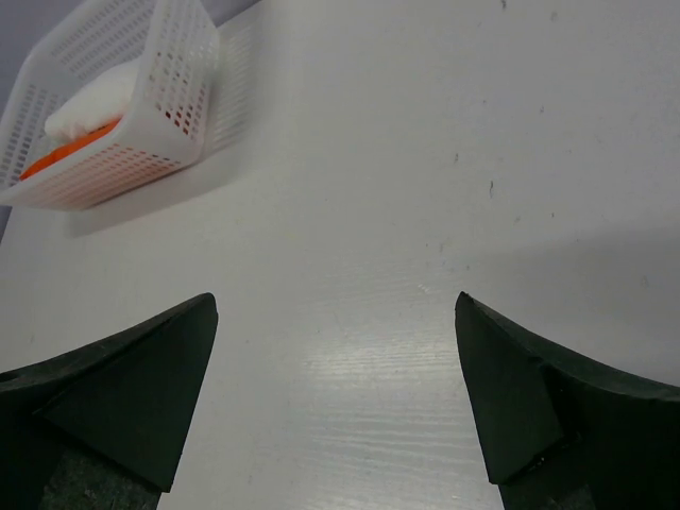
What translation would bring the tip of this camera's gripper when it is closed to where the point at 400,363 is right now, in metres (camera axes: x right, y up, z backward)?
(0.039, -0.054, -0.122)

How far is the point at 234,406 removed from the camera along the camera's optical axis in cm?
33.4

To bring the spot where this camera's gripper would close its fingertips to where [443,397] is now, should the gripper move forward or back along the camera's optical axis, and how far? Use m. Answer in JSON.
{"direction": "forward", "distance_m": 0.101}

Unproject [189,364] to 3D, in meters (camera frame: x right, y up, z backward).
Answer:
(-0.048, -0.034, -0.125)

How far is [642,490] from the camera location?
5.8 cm

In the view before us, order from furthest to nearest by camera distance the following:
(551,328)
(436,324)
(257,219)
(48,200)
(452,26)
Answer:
(48,200), (257,219), (452,26), (436,324), (551,328)

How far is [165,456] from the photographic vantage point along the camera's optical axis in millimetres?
110

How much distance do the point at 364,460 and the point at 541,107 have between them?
0.840 feet

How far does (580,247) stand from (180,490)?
34.9cm

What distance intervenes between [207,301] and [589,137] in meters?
0.239

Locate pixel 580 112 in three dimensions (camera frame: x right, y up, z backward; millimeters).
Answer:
(145, 88, -259)

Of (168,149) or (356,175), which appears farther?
(168,149)

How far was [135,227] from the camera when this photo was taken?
500 mm

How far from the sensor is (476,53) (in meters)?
0.314

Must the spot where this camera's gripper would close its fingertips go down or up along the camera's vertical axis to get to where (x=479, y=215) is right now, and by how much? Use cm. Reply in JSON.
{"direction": "up", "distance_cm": 4.3}

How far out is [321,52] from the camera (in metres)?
0.413

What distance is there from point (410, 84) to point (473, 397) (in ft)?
0.917

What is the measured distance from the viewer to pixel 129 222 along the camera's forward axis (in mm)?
511

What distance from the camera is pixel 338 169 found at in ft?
1.158

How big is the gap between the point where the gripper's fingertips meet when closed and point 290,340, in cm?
18.6

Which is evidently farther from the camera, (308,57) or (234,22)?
(234,22)

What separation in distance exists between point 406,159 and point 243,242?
0.169 meters

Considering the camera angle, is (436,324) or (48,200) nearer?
(436,324)

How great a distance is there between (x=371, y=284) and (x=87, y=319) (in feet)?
1.262

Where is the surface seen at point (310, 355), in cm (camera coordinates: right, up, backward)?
(-2.8, -7.6, -31.0)

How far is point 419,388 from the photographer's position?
0.260m

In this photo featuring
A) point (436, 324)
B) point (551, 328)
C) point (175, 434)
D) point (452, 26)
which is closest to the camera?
point (175, 434)
